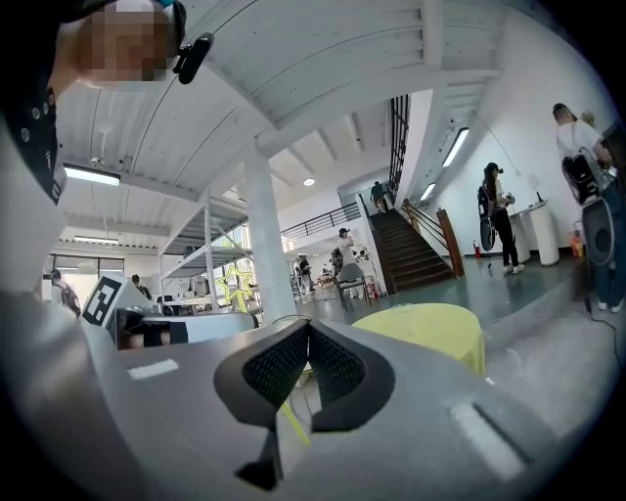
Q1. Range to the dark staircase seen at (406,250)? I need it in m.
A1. 3.366 m

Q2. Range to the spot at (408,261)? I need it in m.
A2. 3.012 m

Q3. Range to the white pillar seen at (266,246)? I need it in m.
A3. 1.335 m

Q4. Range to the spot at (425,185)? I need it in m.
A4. 3.823 m

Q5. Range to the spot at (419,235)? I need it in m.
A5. 3.578 m

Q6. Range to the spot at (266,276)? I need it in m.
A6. 1.303 m

